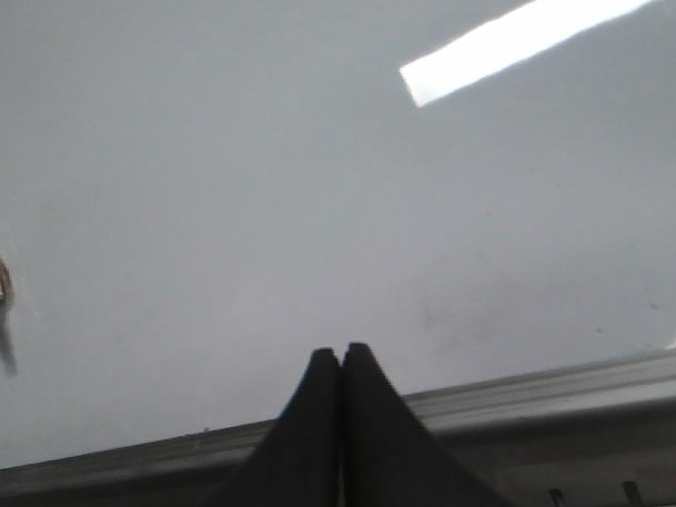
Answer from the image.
- depth from camera for pixel (124,432)
Say it as you would aloud.
- three hundred thirty-five millimetres
- What's the length of the vector from pixel (24,287) to pixel (22,367)? Say it as you would aloud.
- fifty-six millimetres
- Please tell me the depth of pixel (360,39) as seen from the camera. Say it as you would aloud.
- two hundred eighty-four millimetres
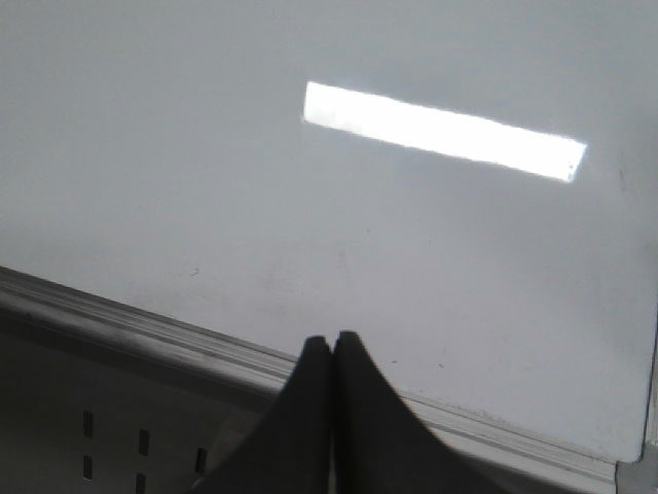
- depth from camera for pixel (584,378)
Say it as you would aloud.
- two hundred thirty-one millimetres
- What's the length of the vector from pixel (52,136) to pixel (55,31)? Say it as you would aloud.
- sixty-six millimetres
- Please tell me the depth of pixel (397,411) as seen from the camera. Say it as you would aloud.
- eighty-two millimetres
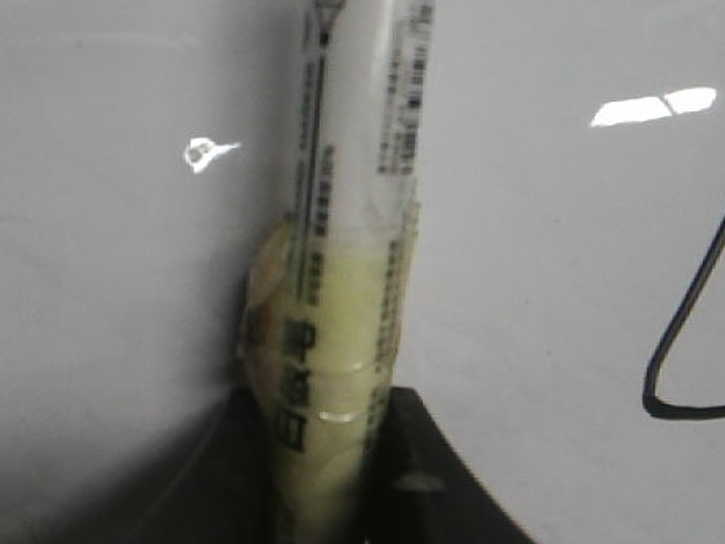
- depth from camera for pixel (42,490)
Say it as you would aloud.
- one hundred twenty-six millimetres
- What's the length of the vector from pixel (13,291) to pixel (42,201)? Say it as you would aloud.
- fifteen millimetres
- Please tell me the depth of pixel (96,355) as seen from the camera. Say it as you would aloud.
- one hundred twenty-three millimetres
